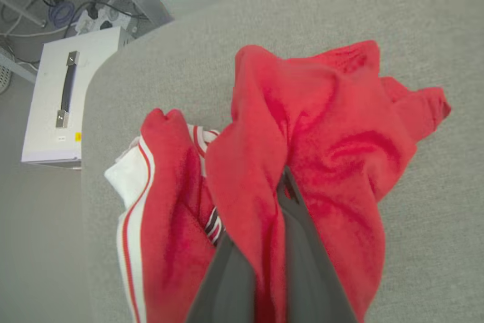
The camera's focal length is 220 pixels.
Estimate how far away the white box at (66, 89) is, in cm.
54.0
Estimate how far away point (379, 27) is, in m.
0.20
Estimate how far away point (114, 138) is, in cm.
24.5
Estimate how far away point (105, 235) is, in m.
0.23
